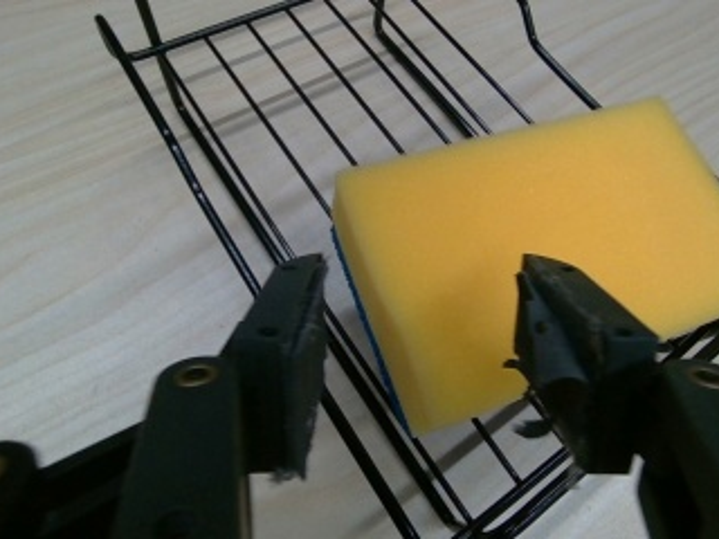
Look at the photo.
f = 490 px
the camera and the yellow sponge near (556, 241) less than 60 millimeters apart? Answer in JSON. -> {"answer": false}
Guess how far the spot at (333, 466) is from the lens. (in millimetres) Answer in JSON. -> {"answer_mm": 162}
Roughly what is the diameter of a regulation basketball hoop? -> A regulation basketball hoop is about 46 cm (18 inches) in diameter.
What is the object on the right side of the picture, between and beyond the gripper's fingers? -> A yellow sponge
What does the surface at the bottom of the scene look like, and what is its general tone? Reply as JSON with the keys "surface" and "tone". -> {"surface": "wood grain", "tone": "light"}
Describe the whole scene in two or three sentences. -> A yellow sponge with a dark blue underside rests on a black wire rack. The rack stands on a pale surface with a wood-grain look. Two dark gripper fingers reach in from the bottom of the view.
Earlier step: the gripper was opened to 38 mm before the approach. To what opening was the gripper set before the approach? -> The gripper was opened to 38 mm.
